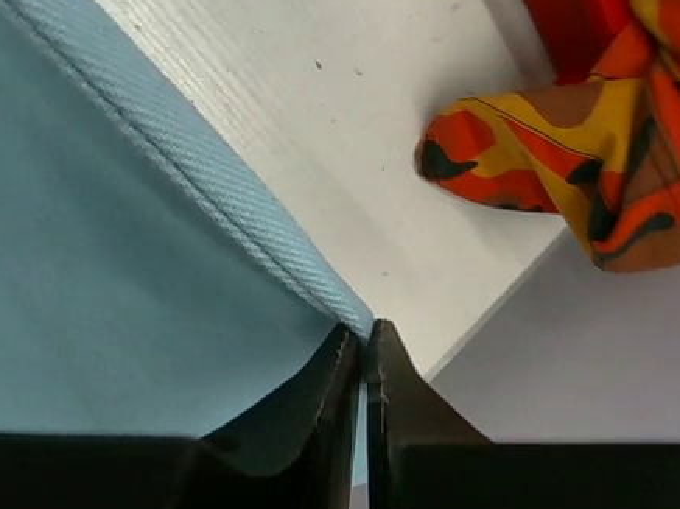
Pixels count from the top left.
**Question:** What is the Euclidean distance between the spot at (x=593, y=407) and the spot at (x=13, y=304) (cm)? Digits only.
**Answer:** 31.1

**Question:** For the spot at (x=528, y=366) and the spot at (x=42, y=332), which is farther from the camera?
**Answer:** spot at (x=528, y=366)

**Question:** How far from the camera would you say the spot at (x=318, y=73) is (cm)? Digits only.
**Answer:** 29.9

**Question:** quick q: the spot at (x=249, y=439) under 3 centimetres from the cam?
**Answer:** No.

